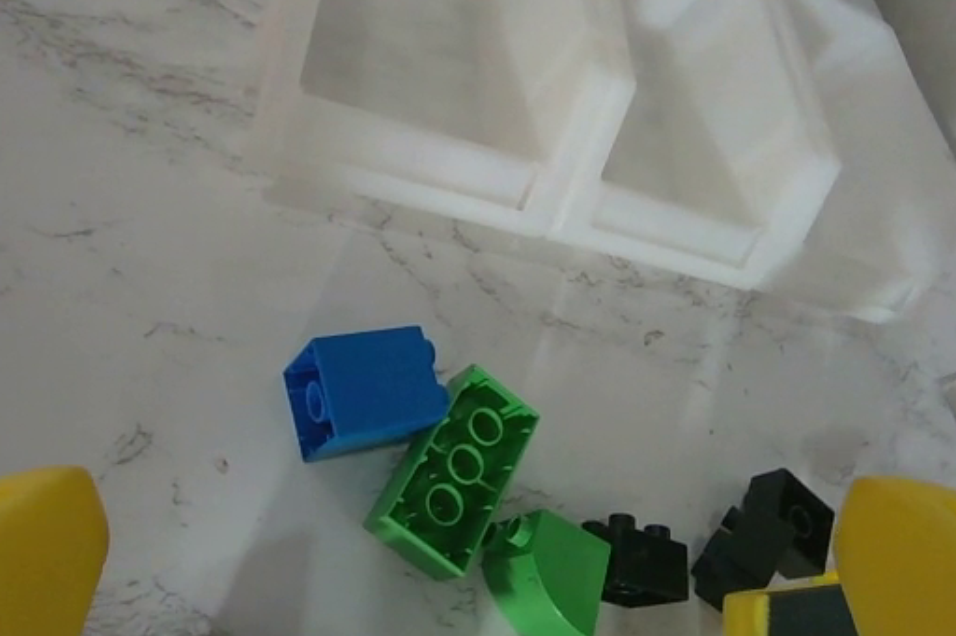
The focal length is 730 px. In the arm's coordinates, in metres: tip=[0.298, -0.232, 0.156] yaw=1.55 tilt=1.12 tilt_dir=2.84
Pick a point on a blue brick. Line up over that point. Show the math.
Blue brick: at (363, 388)
Where the gripper would land: (213, 608)
Offset right in the image ~ 0.026 m
Offset up in the image ~ 0.061 m
Image right, in the arm's axes = (cos(yaw), sin(yaw)) = (cos(1.55), sin(1.55)) = (0.021, 1.000)
Image up, in the arm's axes = (-sin(yaw), cos(yaw)) = (-1.000, 0.021)
Move = offset right * image right + offset up * image up = 0.026 * (0.021, 1.000) + 0.061 * (-1.000, 0.021) = (-0.060, 0.027) m
Target = tip + move = (0.298, -0.232) + (-0.060, 0.027) = (0.238, -0.205) m
Distance to move = sqrt((-0.060)**2 + 0.027**2) = 0.066 m
Already lined up (within 0.02 m)? 0.066 >= 0.02, so no
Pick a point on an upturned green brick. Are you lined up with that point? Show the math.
Upturned green brick: at (456, 472)
Where the gripper would land: (213, 608)
Offset right in the image ~ 0.070 m
Offset up in the image ~ 0.046 m
Image right, in the arm's axes = (cos(yaw), sin(yaw)) = (cos(1.55), sin(1.55)) = (0.021, 1.000)
Image up, in the arm's axes = (-sin(yaw), cos(yaw)) = (-1.000, 0.021)
Move = offset right * image right + offset up * image up = 0.070 * (0.021, 1.000) + 0.046 * (-1.000, 0.021) = (-0.045, 0.071) m
Target = tip + move = (0.298, -0.232) + (-0.045, 0.071) = (0.253, -0.161) m
Distance to move = sqrt((-0.045)**2 + 0.071**2) = 0.084 m
Lined up (within 0.02 m)? 0.084 >= 0.02, so no
